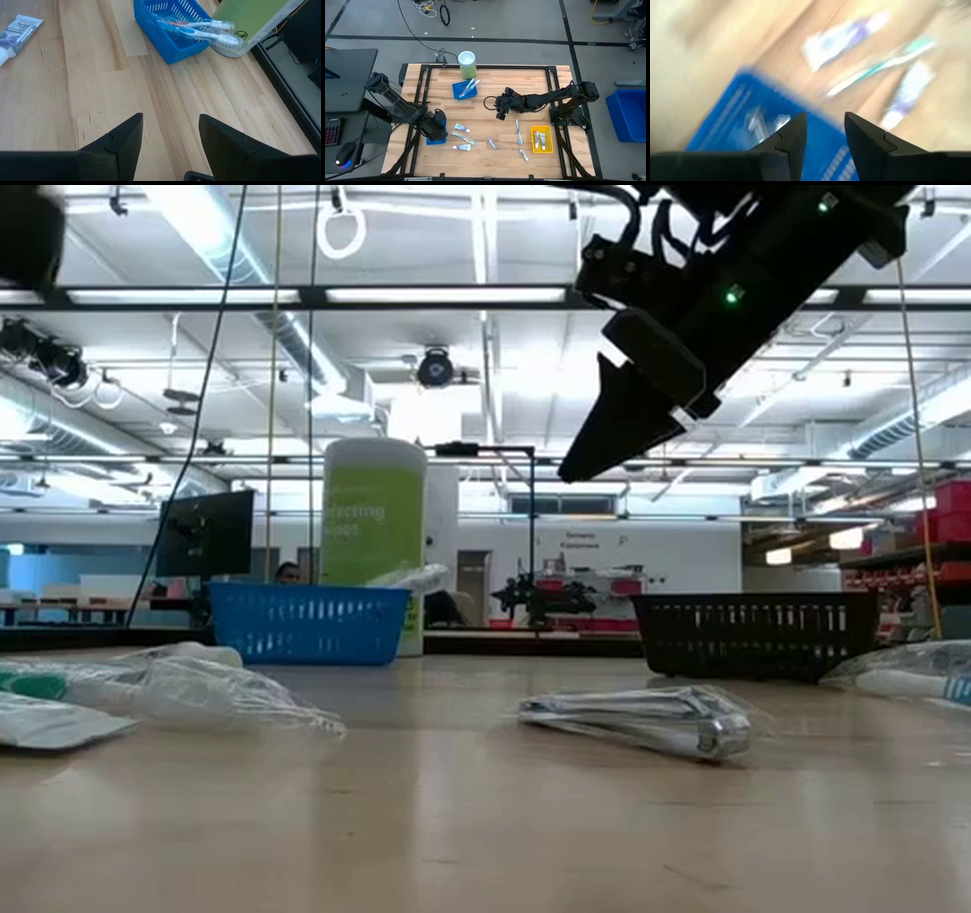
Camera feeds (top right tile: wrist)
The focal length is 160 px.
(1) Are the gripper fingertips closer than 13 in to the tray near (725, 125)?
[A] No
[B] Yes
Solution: B
